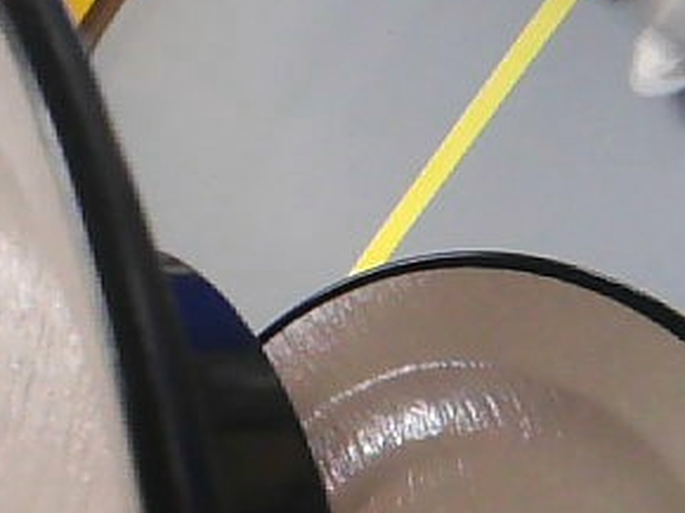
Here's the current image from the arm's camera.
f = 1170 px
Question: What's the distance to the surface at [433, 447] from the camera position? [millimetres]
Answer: 327

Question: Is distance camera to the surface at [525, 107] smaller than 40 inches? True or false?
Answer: false

